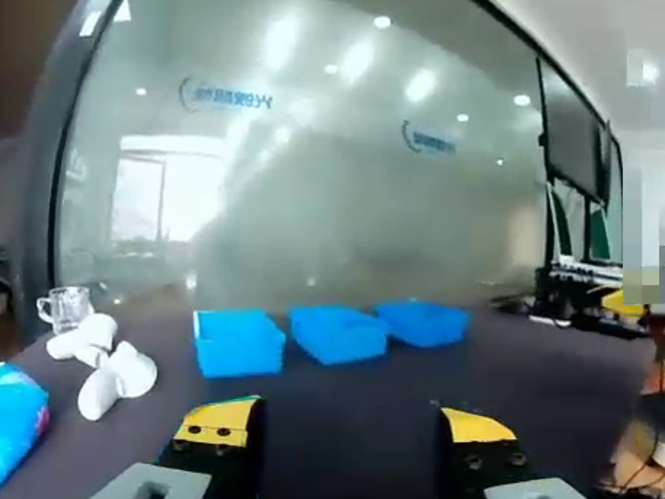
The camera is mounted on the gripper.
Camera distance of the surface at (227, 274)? 69.2 centimeters
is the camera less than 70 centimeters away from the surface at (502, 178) no
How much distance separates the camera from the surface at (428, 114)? 93.0 centimeters
